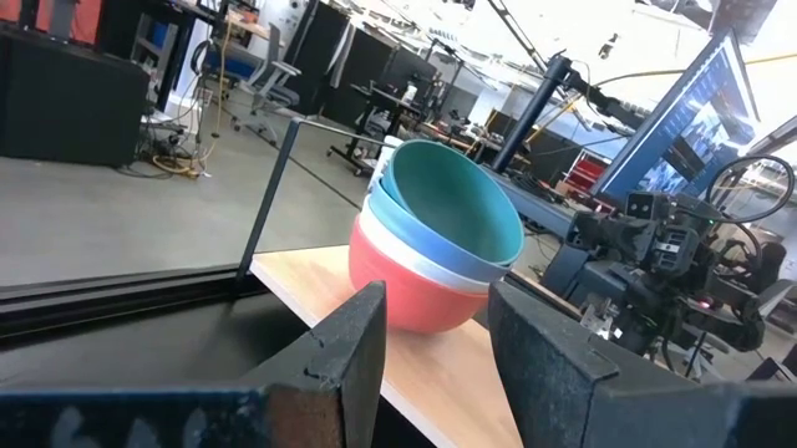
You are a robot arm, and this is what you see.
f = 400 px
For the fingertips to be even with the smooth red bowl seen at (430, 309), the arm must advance 20cm.
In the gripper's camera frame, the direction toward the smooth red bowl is down.
